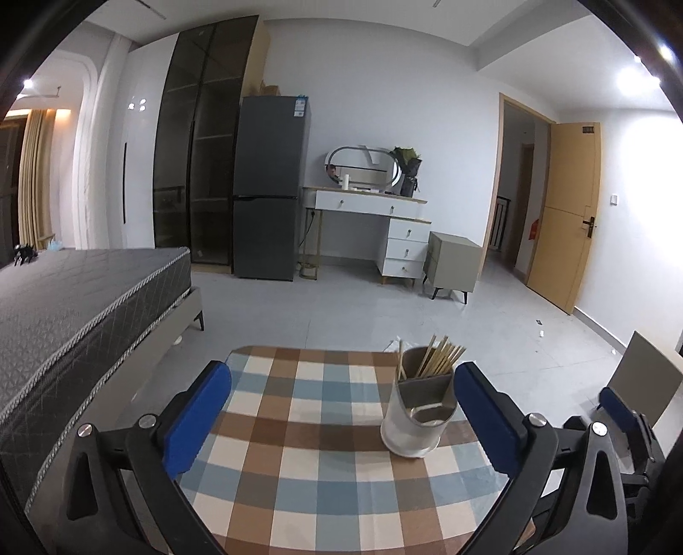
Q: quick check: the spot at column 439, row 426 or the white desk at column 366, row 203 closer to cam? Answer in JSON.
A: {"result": "spot at column 439, row 426"}
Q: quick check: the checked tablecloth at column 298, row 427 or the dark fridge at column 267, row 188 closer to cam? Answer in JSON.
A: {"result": "checked tablecloth"}
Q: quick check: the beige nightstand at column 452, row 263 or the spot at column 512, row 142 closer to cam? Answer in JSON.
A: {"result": "beige nightstand at column 452, row 263"}
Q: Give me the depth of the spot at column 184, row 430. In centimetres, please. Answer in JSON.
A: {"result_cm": 6.5}
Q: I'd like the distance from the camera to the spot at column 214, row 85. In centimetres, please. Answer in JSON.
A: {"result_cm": 142.7}
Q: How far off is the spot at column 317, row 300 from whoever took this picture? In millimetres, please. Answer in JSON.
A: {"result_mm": 1797}
